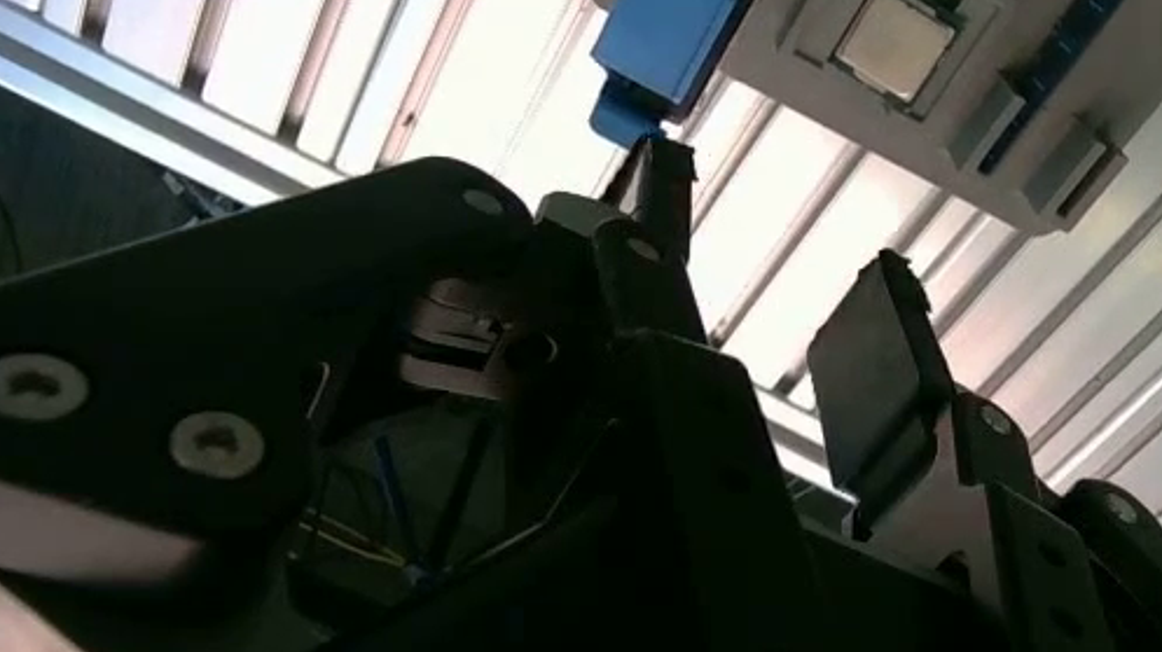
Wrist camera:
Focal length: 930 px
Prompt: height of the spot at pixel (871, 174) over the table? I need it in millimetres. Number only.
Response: 0

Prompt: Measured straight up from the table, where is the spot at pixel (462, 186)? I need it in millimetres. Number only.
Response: 247

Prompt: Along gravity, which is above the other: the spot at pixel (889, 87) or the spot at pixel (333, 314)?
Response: spot at pixel (333, 314)

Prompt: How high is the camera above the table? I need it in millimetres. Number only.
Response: 347

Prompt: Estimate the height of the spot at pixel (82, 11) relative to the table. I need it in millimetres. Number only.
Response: 0

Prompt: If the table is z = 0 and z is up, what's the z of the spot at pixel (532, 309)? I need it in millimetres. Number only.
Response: 255

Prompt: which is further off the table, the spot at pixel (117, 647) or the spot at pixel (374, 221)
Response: spot at pixel (117, 647)

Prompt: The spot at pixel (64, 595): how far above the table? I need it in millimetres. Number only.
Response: 306

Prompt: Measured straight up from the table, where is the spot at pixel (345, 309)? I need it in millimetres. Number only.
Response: 275

